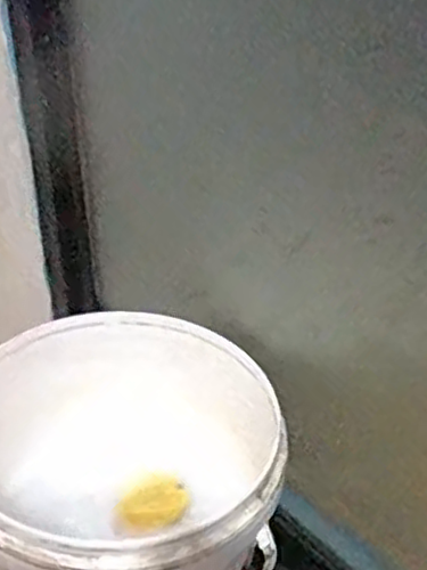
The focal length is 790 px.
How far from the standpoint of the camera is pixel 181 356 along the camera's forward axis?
34.12 inches

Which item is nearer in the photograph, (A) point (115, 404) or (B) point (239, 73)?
(A) point (115, 404)

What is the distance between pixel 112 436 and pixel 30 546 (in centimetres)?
27.3

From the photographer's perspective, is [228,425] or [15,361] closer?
[15,361]

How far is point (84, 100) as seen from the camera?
92.8cm

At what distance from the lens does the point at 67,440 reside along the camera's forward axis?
843 millimetres

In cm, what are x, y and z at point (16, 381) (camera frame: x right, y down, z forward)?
(-20.3, 9.9, 79.7)

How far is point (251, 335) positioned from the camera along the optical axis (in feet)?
2.786

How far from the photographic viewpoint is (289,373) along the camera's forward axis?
2.647ft

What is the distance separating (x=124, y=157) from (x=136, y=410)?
11.75 inches

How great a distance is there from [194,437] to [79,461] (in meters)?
0.135

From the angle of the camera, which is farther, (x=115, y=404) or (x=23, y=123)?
(x=23, y=123)

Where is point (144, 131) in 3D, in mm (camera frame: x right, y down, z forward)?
(-80, -173, 923)

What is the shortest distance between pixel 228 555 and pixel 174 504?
209 mm

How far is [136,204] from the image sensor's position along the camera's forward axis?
0.954 m

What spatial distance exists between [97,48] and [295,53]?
243 mm

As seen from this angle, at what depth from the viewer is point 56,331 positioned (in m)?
0.808

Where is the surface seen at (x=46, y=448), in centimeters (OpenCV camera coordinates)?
(-18.2, 17.8, 83.5)

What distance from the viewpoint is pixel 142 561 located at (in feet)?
1.956

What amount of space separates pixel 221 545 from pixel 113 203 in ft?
1.597

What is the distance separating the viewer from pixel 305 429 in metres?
0.794
